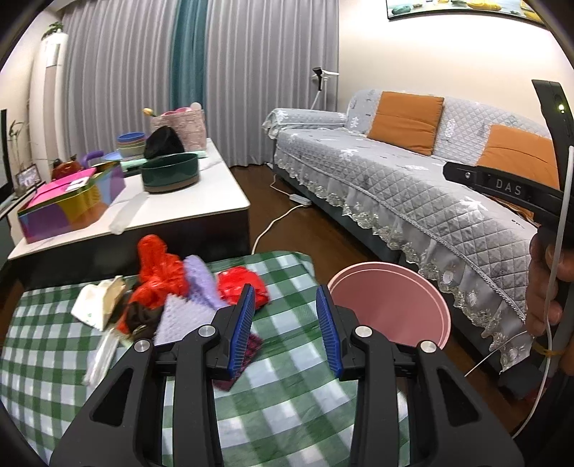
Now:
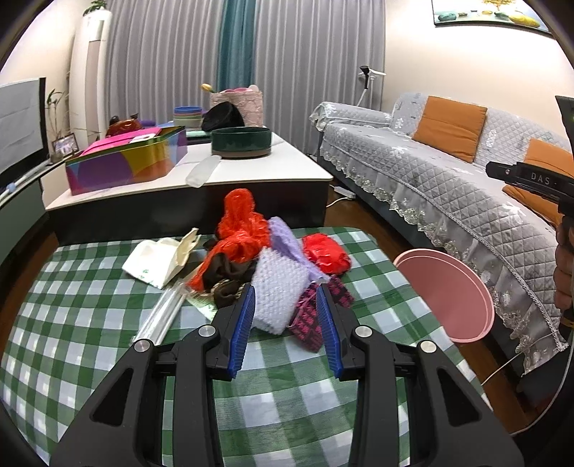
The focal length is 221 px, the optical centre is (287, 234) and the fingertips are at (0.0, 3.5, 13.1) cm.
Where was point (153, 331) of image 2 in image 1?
[96, 371]
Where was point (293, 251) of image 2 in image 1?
[204, 291]
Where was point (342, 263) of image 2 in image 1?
[258, 298]
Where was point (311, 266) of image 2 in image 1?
[221, 306]
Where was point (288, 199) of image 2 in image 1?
[214, 229]
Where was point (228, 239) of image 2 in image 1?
[143, 286]
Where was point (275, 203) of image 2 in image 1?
[203, 235]
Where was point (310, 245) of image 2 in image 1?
[223, 283]
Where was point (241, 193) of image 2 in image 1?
[149, 241]
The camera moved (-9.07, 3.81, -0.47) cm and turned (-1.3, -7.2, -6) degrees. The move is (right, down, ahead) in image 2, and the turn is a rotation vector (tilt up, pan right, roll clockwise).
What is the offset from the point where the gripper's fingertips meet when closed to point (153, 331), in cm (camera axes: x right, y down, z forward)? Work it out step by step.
Match in image 1: (96, 371)
Lens distortion: too large to triangulate
Depth by eye ~ 20.6 cm
Right of the camera ~ -15.6 cm
Down from the camera ~ 11.3 cm
Offset = (right, down, depth) - fingertips = (-15.6, 11.3, 20.6) - (0.0, 3.5, 13.1) = (-15.6, 7.8, 7.5) cm
If I closed now, would that point be between the fingertips? no
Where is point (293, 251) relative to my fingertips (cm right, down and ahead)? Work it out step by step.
Match in image 1: (204, 291)
Lens distortion: too large to triangulate
Depth by eye ~ 29.5 cm
Right of the camera = (x - centre x) * depth / focal length = (293 - 287) * 29.5 / 221 = 0.8 cm
Down from the camera = (y - centre y) * depth / focal length = (251 - 234) * 29.5 / 221 = 2.3 cm
Offset = (right, down, depth) - fingertips = (0.8, 2.3, 29.5) - (0.0, 3.5, 13.1) = (0.8, -1.2, 16.4) cm
If I closed now, would that point be between the fingertips? no
